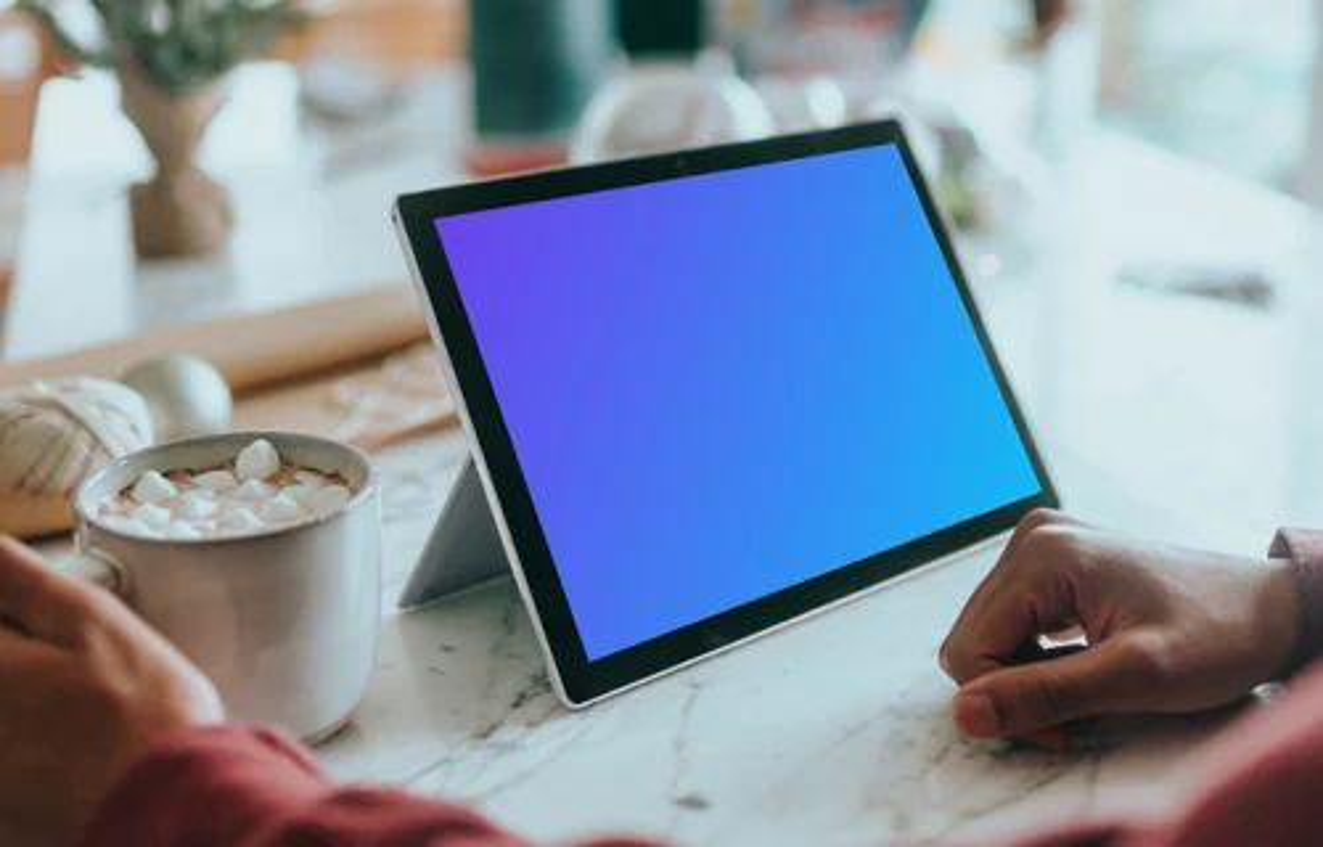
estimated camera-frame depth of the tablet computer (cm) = 94.2
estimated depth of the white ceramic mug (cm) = 79.9
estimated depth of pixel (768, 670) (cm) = 89.8
